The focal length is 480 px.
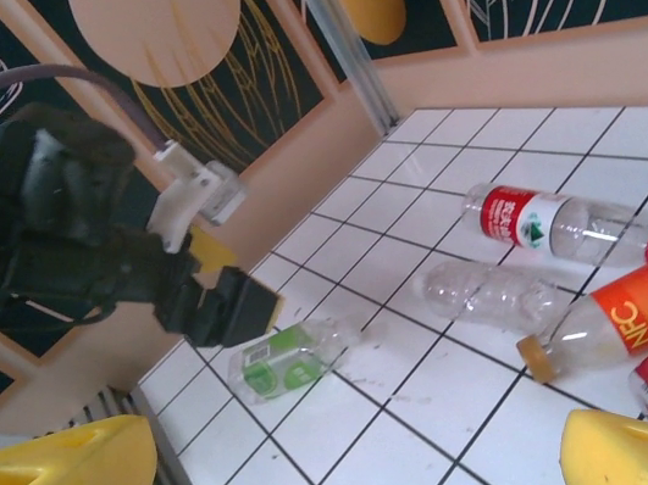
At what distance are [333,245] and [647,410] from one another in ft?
1.613

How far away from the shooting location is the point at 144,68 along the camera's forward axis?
0.753 m

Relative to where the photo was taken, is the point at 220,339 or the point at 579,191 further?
the point at 579,191

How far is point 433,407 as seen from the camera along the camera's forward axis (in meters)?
0.448

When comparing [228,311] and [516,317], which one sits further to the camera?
[516,317]

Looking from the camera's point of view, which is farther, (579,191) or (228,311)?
(579,191)

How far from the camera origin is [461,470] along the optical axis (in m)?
0.391

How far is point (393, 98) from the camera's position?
0.970 metres

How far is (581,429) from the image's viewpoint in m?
0.082

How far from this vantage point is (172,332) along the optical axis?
1.210 ft

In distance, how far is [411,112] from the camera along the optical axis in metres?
0.953

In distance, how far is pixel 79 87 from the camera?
0.712m

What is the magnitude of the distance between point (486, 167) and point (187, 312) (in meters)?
0.486

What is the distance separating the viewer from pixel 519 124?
0.714 metres

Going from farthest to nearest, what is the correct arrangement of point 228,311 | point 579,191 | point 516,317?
1. point 579,191
2. point 516,317
3. point 228,311

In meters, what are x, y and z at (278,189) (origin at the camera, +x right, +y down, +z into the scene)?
(-0.083, -0.099, 0.912)

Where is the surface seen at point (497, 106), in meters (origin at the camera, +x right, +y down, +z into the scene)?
(0.284, -0.223, 0.784)

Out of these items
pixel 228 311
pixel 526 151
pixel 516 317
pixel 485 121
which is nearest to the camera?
pixel 228 311

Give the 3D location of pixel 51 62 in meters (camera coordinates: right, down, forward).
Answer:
(-0.375, -0.248, 0.687)

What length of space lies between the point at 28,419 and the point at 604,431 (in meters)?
0.876

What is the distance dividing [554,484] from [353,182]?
604 mm

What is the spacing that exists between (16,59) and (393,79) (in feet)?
1.988

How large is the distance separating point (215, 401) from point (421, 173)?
0.454 meters
